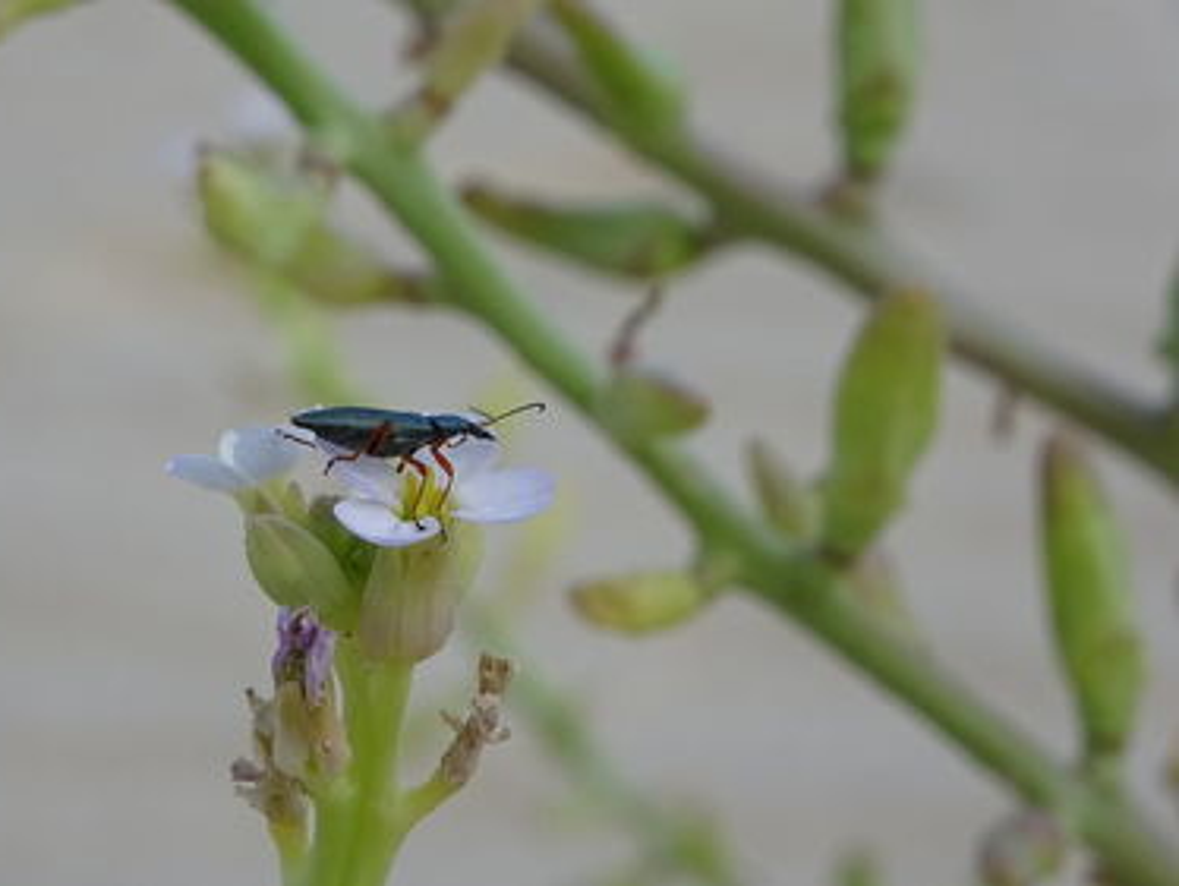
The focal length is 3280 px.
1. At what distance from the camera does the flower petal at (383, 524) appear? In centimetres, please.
Roughly 13 cm.
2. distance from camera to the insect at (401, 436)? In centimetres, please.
It's 14 cm away.
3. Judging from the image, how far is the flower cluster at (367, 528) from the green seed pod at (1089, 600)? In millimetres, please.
That's roughly 76 mm.
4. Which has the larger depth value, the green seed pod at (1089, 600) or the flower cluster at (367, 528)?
It would be the green seed pod.
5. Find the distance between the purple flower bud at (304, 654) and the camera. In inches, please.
Maybe 5 in.
